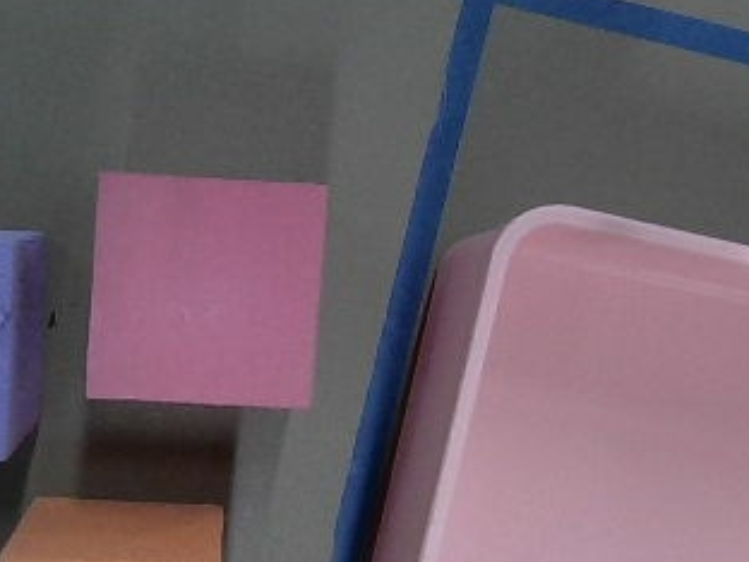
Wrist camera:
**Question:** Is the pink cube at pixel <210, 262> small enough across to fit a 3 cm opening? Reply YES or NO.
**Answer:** NO

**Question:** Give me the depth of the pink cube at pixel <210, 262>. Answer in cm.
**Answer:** 28.9

